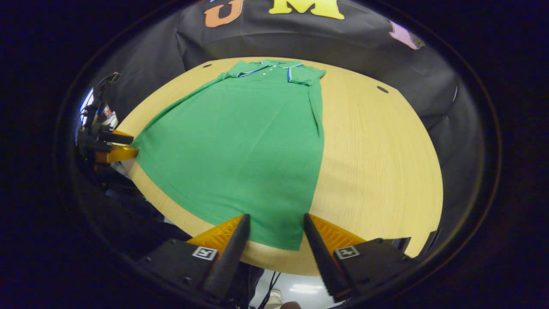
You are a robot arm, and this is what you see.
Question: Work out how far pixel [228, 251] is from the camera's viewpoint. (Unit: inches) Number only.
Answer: 2.6

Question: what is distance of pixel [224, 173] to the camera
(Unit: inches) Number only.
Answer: 6.8

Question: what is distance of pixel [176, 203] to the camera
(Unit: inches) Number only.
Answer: 5.7

